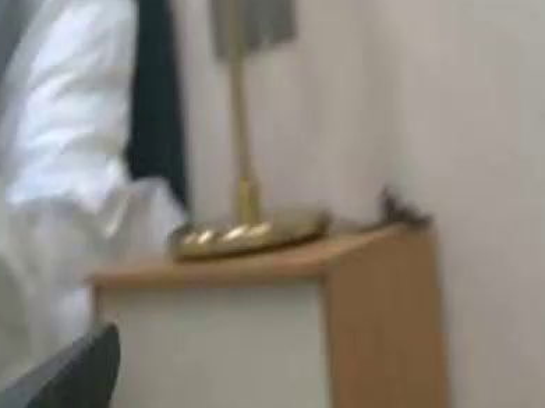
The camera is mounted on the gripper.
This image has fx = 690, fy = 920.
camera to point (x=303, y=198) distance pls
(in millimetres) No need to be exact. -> 1173 millimetres
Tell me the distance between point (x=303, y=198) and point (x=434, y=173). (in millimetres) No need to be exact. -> 239 millimetres
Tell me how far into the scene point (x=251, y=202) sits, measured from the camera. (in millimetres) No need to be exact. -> 982 millimetres
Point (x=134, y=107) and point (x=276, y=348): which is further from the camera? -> point (x=134, y=107)
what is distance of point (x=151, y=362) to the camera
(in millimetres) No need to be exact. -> 922 millimetres
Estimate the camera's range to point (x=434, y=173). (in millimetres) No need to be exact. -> 1034 millimetres
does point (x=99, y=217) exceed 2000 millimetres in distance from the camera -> nope
